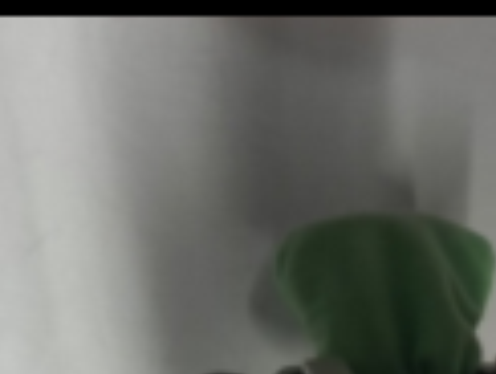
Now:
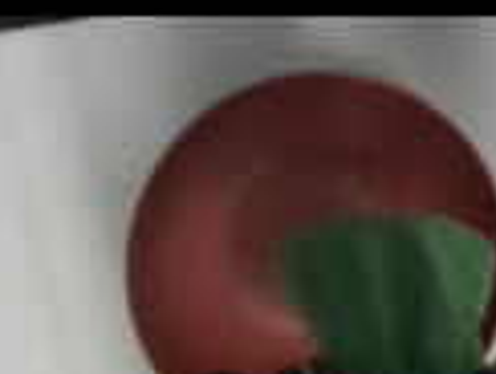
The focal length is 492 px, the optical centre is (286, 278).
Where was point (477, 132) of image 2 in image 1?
out of view
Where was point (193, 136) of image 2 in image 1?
out of view
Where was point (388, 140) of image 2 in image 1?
out of view
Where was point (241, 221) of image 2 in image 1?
out of view
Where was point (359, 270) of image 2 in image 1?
moved
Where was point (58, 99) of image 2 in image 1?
out of view
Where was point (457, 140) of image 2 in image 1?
out of view
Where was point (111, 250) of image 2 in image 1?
out of view
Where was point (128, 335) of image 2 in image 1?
out of view
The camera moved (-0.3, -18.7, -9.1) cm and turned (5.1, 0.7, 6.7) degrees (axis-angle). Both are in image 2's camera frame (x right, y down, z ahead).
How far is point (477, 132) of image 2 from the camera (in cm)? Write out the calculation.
Match in image 1: out of view, so can't triangulate
Depth ≈ 27.8 cm
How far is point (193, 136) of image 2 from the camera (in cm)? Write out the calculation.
Match in image 1: out of view, so can't triangulate
Depth ≈ 21.1 cm
